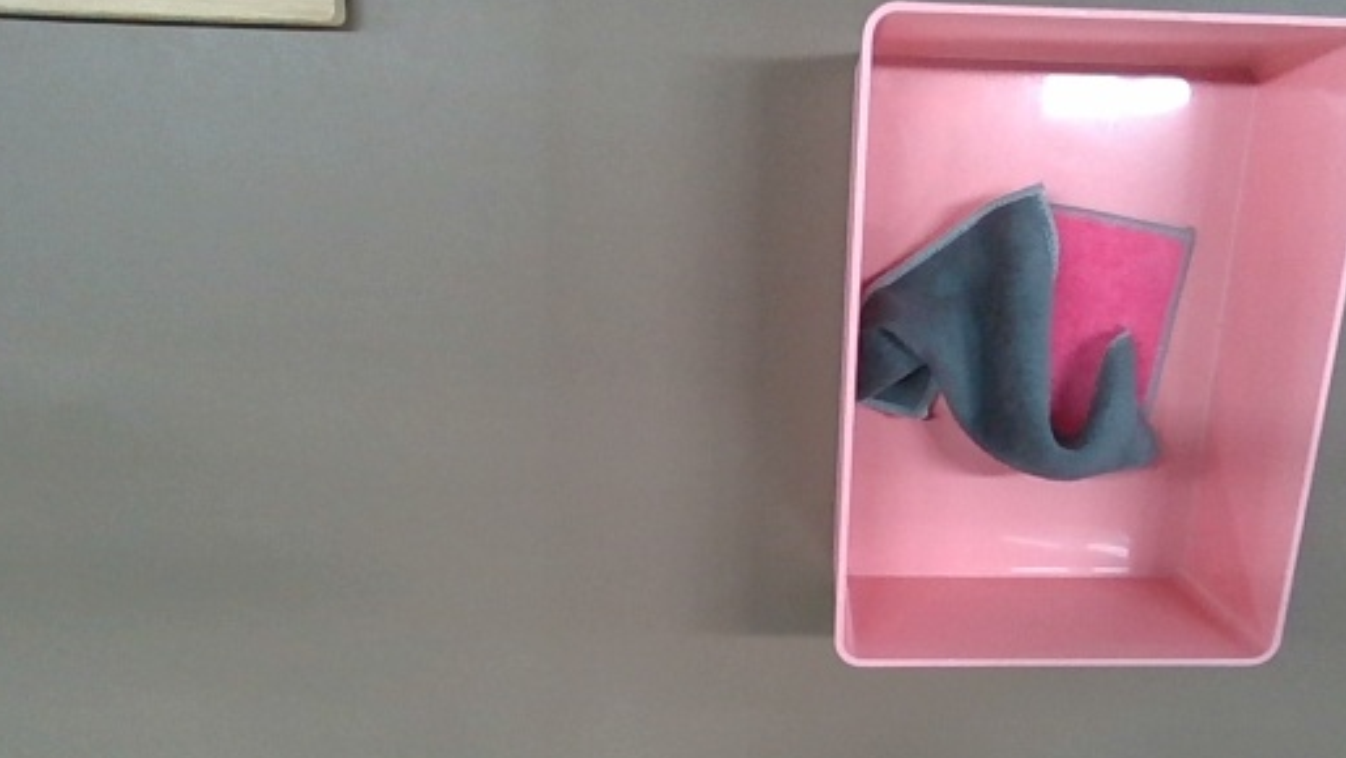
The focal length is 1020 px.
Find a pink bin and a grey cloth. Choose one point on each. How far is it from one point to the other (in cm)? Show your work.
Pink bin: at (1221, 124), depth ≈ 55.2 cm
Grey cloth: at (955, 325), depth ≈ 55.7 cm
Offset in the image plane ≈ 18.3 cm
Depth offset = 55.7 − 55.2 = 0.5 cm
Straight-line distance = √(offset in the image plane² + depth offset²) = √(18.3² + 0.5²) = 18.3 cm
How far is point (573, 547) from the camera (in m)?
0.61
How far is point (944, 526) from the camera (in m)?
0.61
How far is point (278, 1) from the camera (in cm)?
51.0
